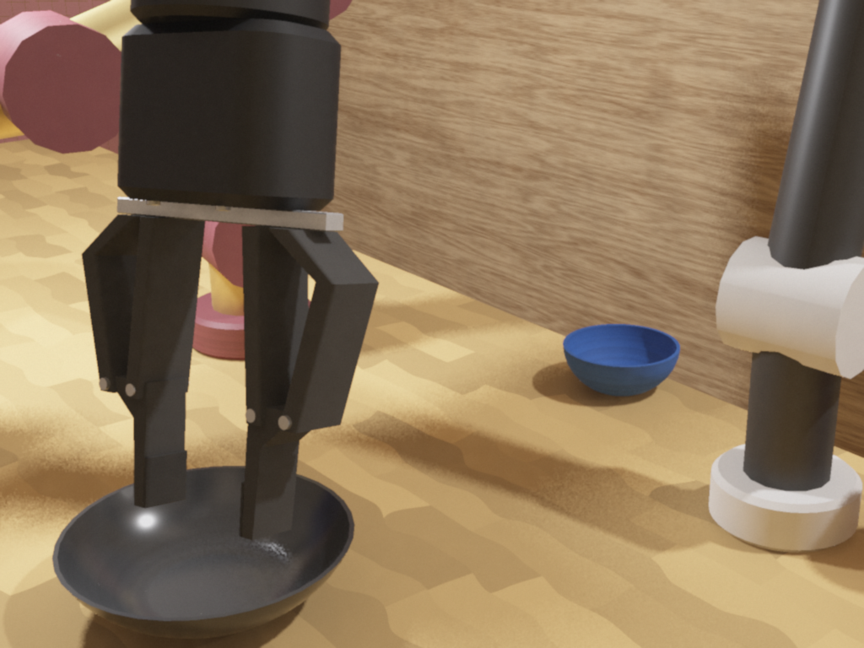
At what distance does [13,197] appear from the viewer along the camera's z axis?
1656 mm

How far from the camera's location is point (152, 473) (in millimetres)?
442

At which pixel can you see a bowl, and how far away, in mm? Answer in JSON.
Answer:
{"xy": [199, 557], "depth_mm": 779}

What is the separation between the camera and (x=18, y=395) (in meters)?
1.035

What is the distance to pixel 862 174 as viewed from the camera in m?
0.728

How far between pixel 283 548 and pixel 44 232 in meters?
0.850

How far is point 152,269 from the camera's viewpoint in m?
0.430

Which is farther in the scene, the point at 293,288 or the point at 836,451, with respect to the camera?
the point at 836,451

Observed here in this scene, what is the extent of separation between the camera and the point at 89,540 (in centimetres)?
75.4

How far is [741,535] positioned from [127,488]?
0.398 metres

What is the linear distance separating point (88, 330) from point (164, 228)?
78.4 cm

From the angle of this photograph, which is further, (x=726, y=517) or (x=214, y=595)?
(x=726, y=517)

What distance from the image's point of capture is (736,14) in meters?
1.341

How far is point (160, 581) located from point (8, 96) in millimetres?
336

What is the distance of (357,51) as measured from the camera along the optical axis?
1.947m

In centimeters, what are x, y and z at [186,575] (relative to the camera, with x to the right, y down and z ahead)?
(-15.3, 15.7, 75.9)

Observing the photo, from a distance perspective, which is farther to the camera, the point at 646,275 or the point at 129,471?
the point at 646,275

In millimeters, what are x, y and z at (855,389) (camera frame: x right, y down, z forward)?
(462, 71, 1329)
